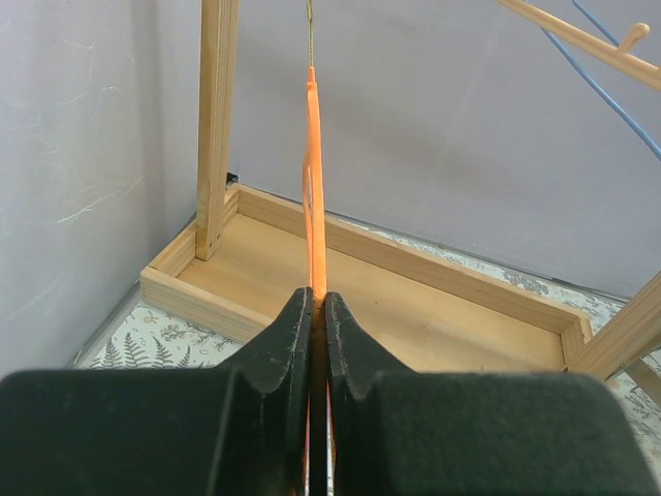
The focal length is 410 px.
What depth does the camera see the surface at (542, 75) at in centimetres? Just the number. 56.2
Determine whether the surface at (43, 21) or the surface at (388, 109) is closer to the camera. surface at (43, 21)
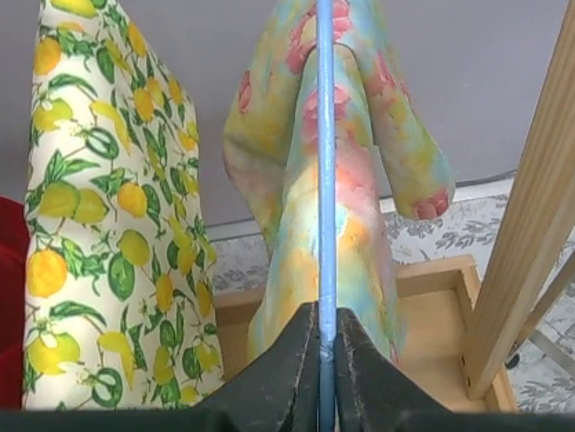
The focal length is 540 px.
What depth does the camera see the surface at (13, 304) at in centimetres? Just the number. 37.5
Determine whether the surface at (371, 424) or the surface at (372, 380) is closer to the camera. surface at (371, 424)
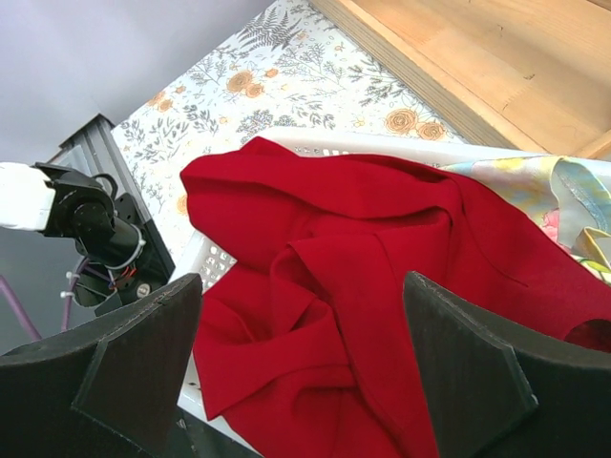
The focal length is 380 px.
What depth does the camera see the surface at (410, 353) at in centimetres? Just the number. 22.2
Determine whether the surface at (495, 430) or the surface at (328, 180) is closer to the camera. surface at (495, 430)
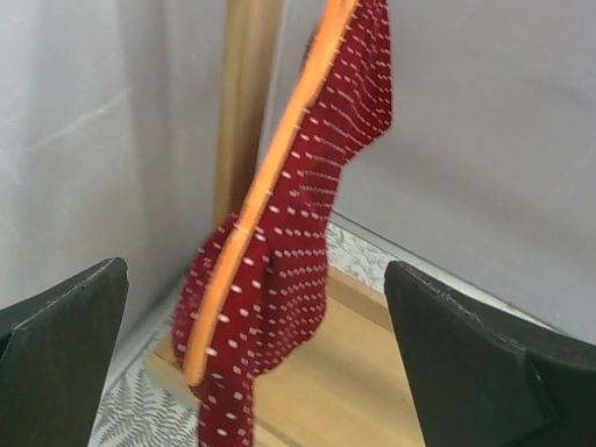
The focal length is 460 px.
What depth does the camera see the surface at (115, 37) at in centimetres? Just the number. 31.2
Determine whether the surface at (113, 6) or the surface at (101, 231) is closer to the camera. surface at (113, 6)
